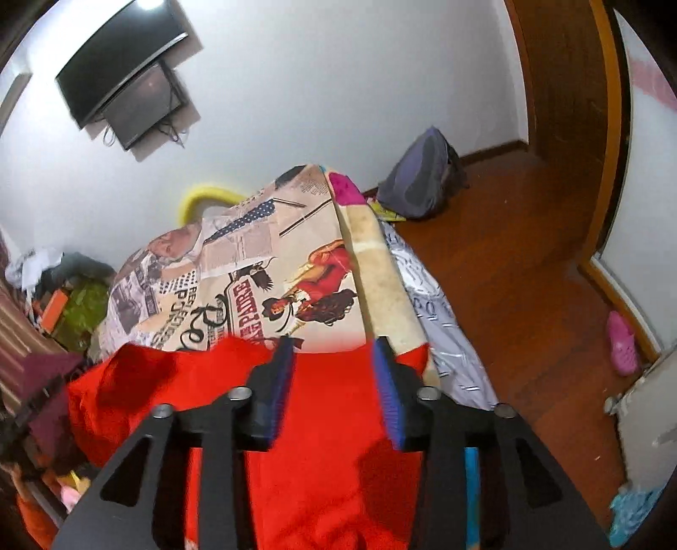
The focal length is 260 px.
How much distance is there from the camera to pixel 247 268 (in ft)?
1.686

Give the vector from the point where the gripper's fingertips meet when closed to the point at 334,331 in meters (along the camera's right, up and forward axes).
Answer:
(0.004, -0.030, 0.211)

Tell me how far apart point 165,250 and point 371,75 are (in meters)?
1.187

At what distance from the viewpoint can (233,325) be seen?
0.415m

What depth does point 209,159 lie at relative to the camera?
1104mm

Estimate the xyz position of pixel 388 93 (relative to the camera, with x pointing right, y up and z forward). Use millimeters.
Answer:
(293, 949, 1055)

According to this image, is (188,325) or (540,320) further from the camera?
(540,320)

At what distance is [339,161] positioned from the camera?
128.2cm

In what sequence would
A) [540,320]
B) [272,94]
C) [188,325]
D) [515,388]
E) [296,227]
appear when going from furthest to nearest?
[272,94]
[540,320]
[515,388]
[296,227]
[188,325]

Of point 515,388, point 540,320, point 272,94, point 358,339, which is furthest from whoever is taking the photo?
point 272,94

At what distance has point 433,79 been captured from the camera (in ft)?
3.323

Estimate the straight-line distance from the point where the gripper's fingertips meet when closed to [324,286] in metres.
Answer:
0.288

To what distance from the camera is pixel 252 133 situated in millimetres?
1078

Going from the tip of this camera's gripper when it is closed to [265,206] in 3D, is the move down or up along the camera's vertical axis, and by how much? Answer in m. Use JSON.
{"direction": "up", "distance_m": 0.207}

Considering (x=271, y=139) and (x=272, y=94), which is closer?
(x=272, y=94)

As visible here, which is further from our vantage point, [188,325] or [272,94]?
[272,94]

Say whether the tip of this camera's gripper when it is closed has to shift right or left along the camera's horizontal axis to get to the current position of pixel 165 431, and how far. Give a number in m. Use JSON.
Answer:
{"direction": "left", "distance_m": 0.050}

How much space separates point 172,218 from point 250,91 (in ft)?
2.633

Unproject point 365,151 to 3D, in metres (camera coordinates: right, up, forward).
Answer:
(0.186, 0.690, 1.265)

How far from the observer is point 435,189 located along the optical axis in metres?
1.094

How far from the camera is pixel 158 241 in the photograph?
0.643 meters

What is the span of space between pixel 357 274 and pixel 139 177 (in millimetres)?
1319

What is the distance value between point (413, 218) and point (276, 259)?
90.4 centimetres

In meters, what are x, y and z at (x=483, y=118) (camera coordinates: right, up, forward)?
(0.963, 1.020, 1.193)

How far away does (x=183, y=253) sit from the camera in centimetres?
60.9

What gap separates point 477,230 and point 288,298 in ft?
3.233

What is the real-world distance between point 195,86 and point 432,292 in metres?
1.277
